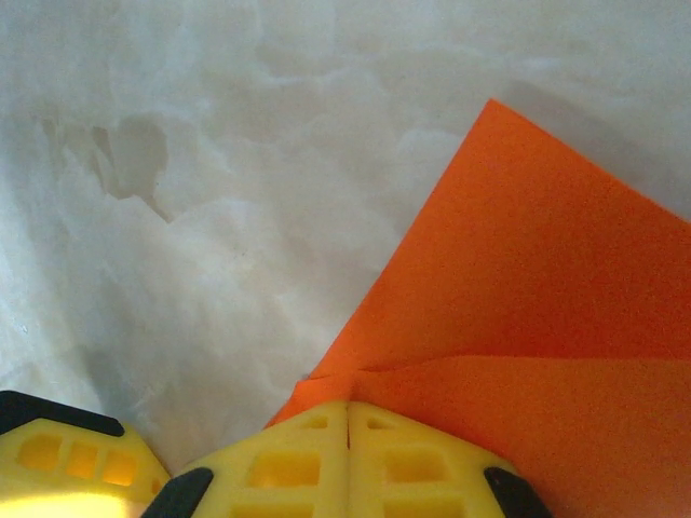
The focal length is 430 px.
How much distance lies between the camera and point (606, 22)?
57 millimetres

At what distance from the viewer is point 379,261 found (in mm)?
84

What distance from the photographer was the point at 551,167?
0.207 feet

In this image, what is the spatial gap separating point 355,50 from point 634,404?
75mm

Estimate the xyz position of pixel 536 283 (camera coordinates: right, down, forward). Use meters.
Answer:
(0.030, 0.003, 0.066)

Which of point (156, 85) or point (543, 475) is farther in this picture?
point (156, 85)

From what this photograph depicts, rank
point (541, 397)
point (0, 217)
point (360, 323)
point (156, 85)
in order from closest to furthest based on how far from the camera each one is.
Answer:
point (541, 397) → point (360, 323) → point (156, 85) → point (0, 217)

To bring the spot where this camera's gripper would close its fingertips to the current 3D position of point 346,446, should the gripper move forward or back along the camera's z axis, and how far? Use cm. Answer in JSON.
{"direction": "back", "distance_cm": 2.3}

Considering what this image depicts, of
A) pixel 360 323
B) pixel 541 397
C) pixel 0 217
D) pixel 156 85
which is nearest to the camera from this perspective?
pixel 541 397

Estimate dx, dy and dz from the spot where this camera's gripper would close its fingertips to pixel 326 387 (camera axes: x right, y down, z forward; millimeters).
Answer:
(-5, -7, 2)

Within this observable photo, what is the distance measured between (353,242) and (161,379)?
90 mm

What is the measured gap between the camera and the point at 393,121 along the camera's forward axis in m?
0.077

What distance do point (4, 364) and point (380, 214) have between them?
0.244 metres

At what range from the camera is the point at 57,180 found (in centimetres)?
15.6

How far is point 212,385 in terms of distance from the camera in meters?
0.123

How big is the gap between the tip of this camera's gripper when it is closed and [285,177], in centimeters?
5.6

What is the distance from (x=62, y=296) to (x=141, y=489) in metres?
0.085

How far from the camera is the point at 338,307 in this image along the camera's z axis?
92 millimetres

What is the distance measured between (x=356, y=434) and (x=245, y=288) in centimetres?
4.9

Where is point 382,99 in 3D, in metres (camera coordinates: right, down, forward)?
(0.007, -0.030, 0.078)

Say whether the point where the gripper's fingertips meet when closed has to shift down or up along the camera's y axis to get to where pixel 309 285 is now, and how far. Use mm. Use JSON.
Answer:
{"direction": "up", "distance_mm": 30}

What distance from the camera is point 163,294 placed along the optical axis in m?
0.129

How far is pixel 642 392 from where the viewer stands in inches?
2.35

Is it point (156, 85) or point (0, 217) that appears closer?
point (156, 85)

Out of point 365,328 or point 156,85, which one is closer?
point 365,328

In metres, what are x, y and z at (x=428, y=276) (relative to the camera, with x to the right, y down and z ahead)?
(0.015, 0.002, 0.077)

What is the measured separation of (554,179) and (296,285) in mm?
57
